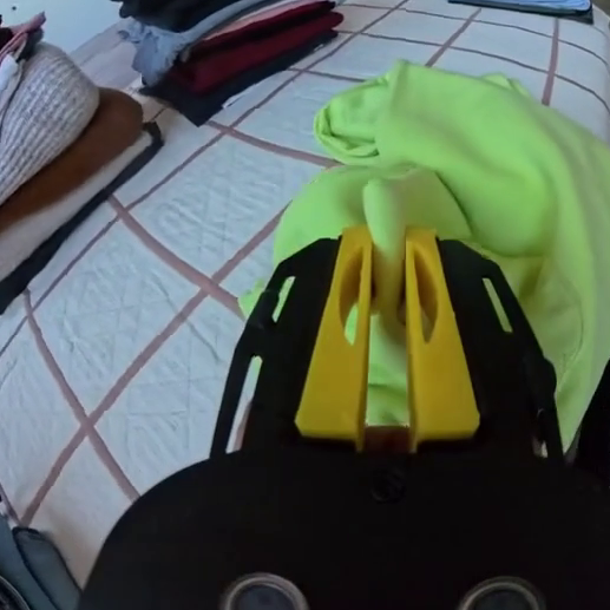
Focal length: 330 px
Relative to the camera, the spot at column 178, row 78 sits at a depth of 52 cm.
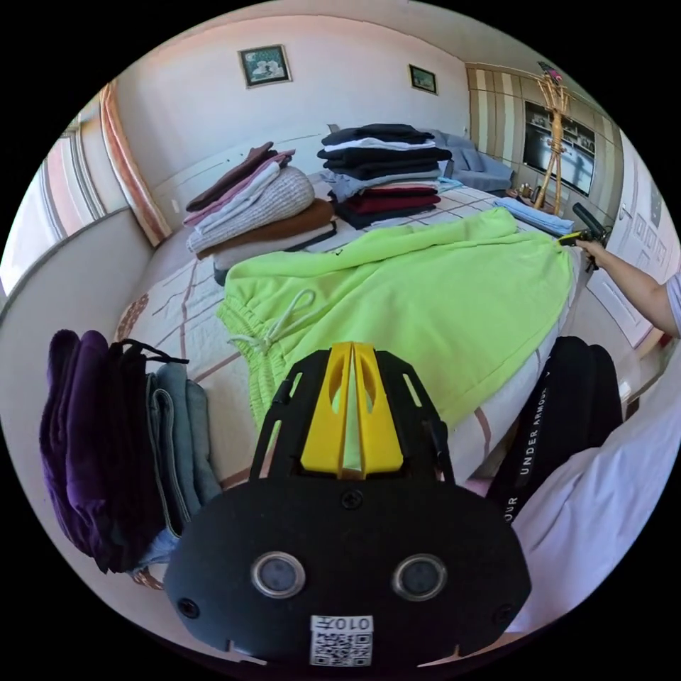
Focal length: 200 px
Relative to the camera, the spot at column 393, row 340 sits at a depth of 32 cm.
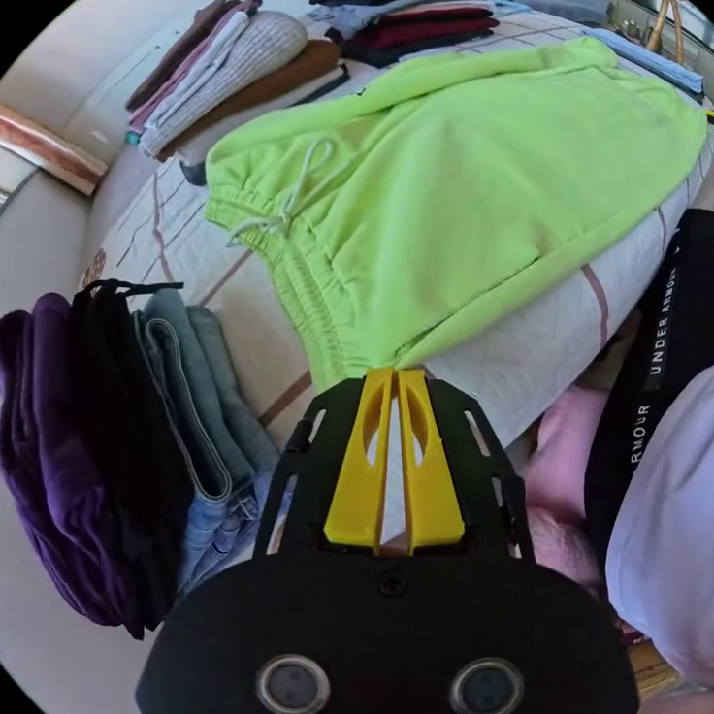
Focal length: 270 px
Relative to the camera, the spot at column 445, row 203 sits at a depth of 26 cm.
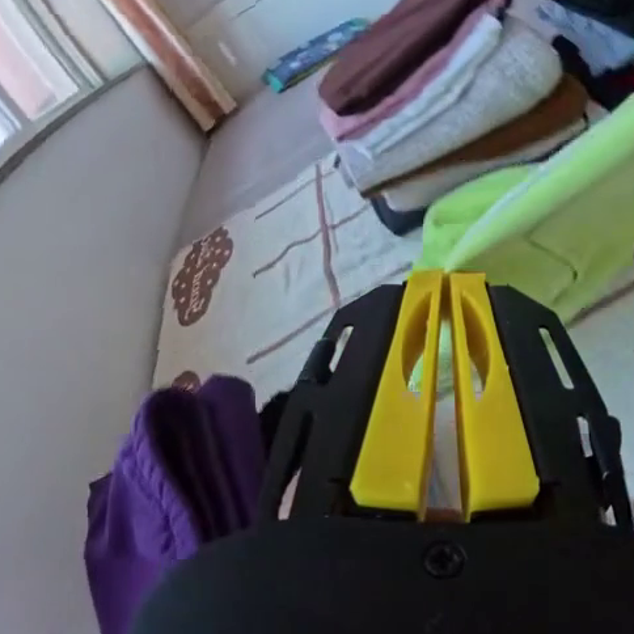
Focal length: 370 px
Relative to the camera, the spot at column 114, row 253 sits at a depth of 109 cm.
